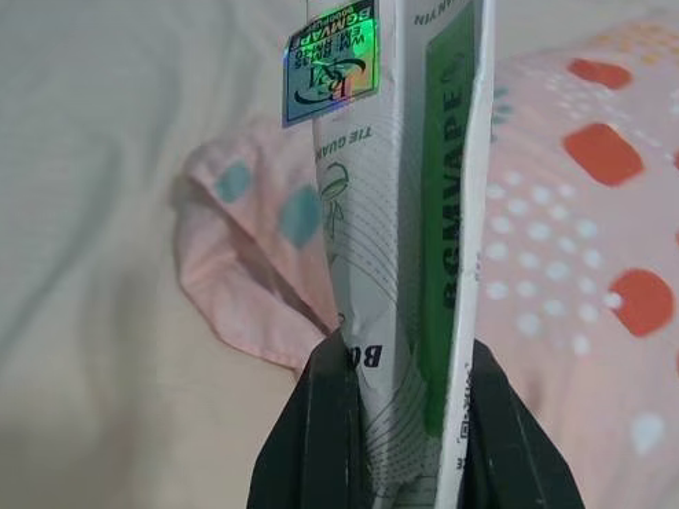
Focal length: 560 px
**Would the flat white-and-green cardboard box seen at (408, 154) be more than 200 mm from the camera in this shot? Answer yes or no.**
No

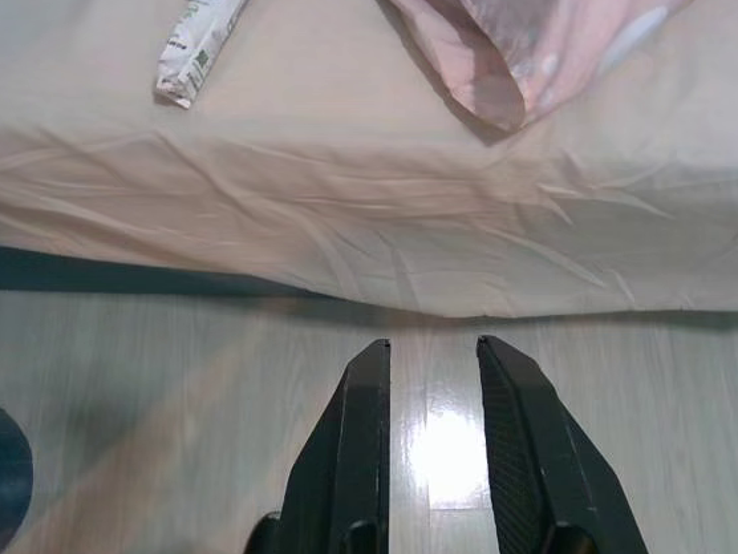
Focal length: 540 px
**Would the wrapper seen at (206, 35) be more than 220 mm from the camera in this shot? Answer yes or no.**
Yes

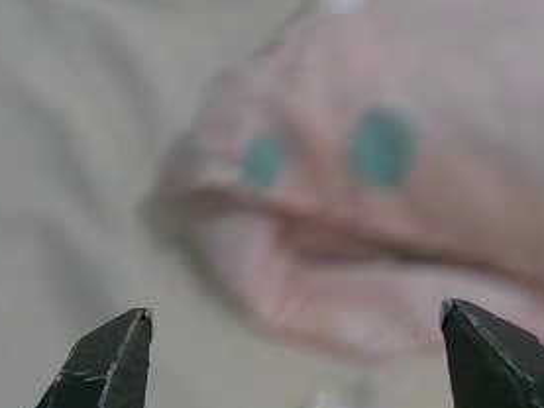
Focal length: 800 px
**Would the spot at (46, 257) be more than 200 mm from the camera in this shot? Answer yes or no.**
Yes

